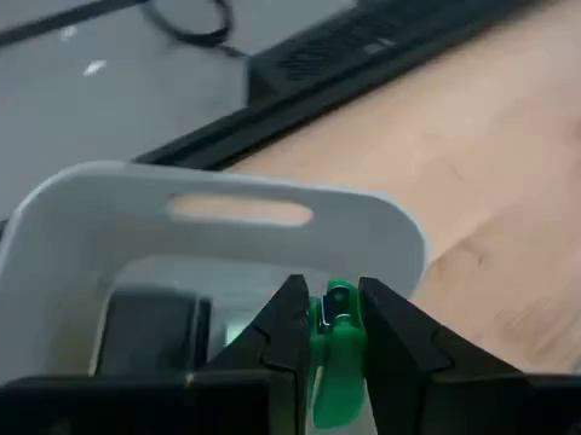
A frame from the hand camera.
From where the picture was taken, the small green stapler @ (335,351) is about 0.09 metres away.
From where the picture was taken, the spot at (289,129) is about 0.24 metres away.
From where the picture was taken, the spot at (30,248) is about 0.13 metres away.
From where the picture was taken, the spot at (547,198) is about 0.26 metres away.
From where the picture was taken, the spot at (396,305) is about 0.09 metres away.
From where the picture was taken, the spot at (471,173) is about 0.25 metres away.
